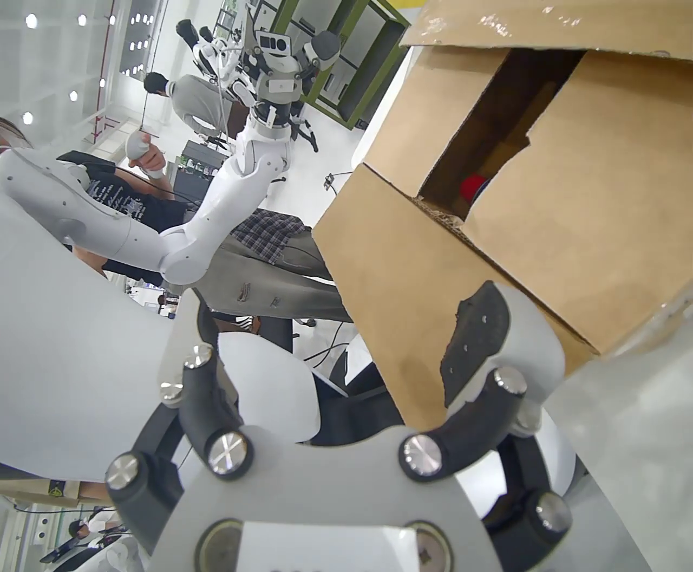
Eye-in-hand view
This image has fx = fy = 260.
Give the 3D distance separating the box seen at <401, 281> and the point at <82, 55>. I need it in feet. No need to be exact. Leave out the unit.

21

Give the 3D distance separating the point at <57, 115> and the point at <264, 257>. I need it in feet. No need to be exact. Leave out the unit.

18

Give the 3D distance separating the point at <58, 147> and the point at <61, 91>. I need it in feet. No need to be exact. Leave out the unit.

3

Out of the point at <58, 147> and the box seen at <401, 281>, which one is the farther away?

point at <58, 147>

